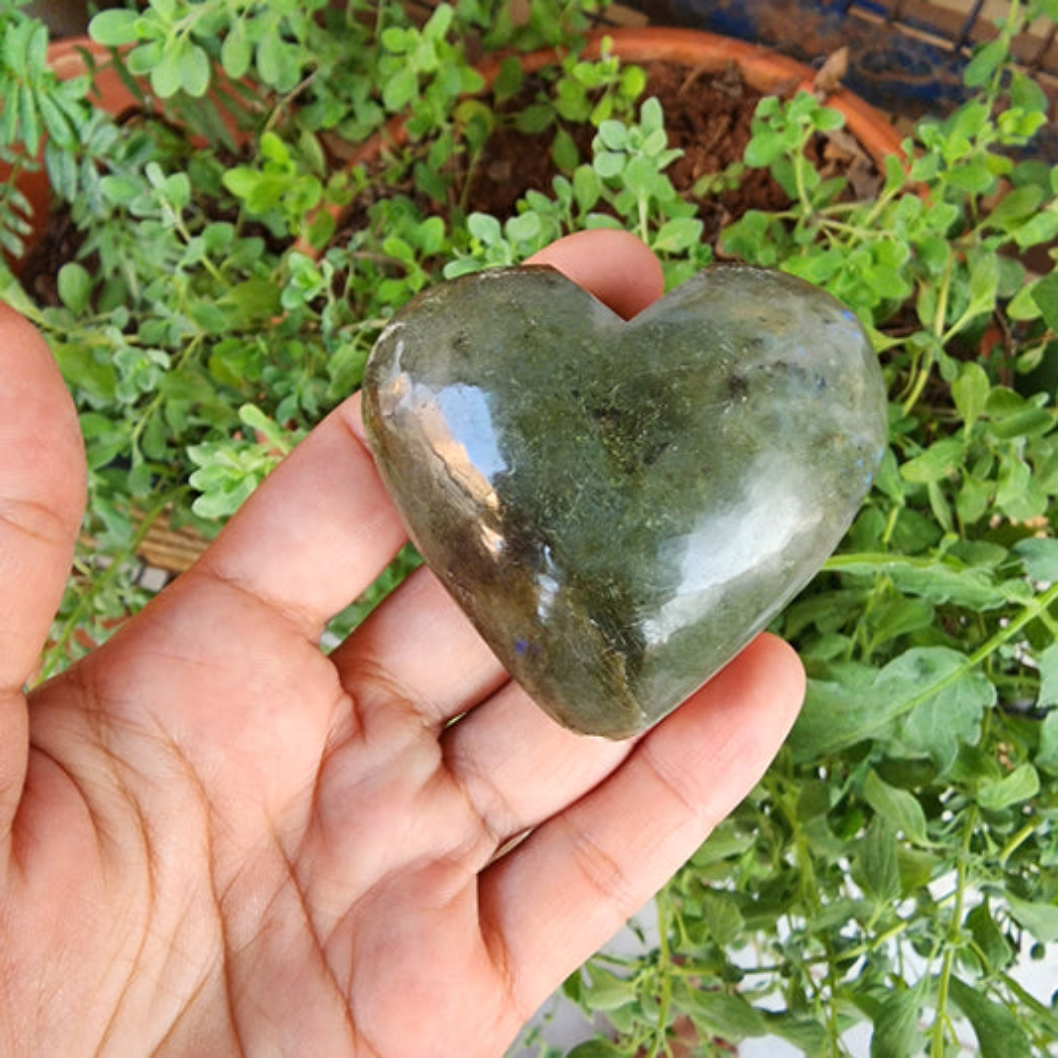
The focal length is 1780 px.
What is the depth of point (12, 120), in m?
0.551
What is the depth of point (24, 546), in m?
0.439
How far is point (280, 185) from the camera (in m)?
0.572
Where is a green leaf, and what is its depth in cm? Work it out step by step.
Pixel: (929, 578)
Edges: (828, 560), (1011, 592)
Size in pixels = sqrt((1011 - 828)**2 + (592 - 560)**2) = 186 px
Physical size ~ 5.2 cm
Distance = focal length * physical size / size in pixels = 1780 * 5.2 / 186 = 49.8 cm
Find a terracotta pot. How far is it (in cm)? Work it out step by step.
Pixel: (677, 50)
Edges: (350, 157), (868, 104)
Size in pixels = sqrt((868 - 350)**2 + (157 - 104)**2) = 521 px
Physical size ~ 19.2 cm
Distance = focal length * physical size / size in pixels = 1780 * 19.2 / 521 = 65.6 cm
